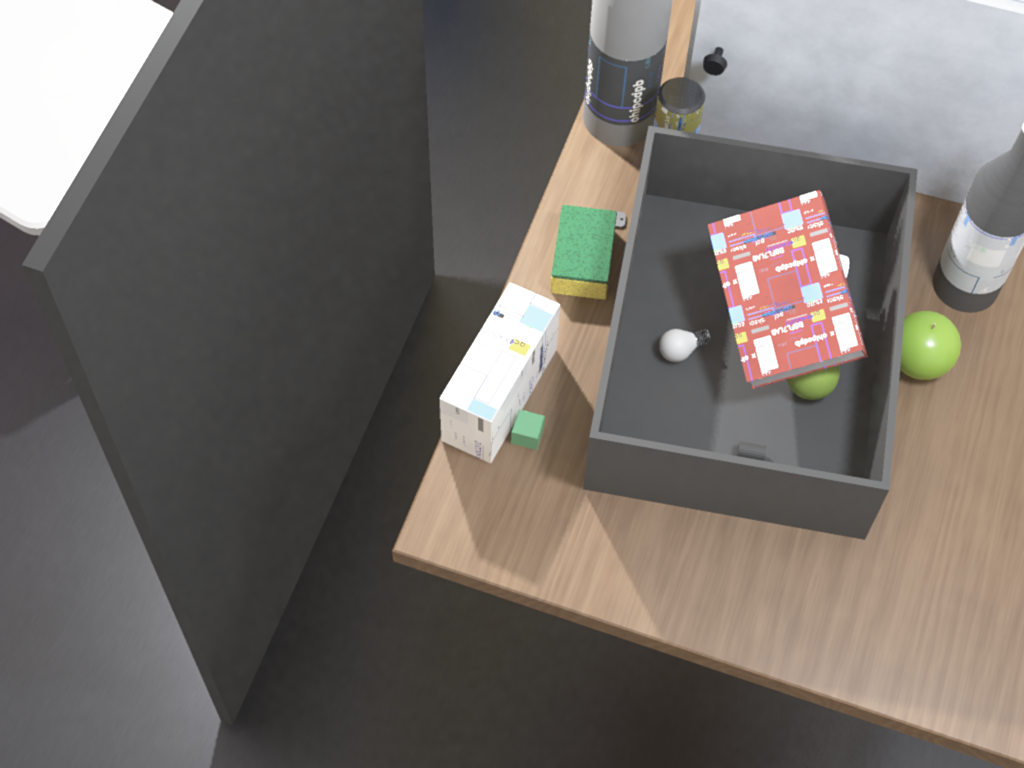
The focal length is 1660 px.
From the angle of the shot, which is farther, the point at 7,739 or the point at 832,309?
the point at 7,739

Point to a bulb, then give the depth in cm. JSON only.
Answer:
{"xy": [681, 343], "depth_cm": 181.5}

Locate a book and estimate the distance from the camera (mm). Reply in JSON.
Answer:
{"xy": [786, 290], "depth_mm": 1742}

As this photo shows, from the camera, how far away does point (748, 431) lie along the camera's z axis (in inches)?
70.92

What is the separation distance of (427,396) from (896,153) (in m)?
1.108

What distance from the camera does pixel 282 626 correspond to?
2605mm

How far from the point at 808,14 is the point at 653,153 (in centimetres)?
23.4

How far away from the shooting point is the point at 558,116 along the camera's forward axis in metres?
3.109

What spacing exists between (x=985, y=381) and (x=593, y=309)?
0.441 metres

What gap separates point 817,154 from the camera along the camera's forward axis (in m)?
1.841

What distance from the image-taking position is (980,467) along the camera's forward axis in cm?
178.8

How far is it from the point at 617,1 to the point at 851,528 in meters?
0.613

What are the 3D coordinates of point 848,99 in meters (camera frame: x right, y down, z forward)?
(0.377, -0.319, 1.863)

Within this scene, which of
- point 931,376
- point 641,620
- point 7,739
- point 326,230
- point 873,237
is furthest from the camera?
point 7,739

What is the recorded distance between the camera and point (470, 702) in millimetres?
2549

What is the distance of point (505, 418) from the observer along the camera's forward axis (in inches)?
69.05

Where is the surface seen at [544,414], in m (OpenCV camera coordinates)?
(0.035, 0.033, 1.811)

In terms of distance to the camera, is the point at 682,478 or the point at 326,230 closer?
the point at 682,478

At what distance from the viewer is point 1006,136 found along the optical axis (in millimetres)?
1837
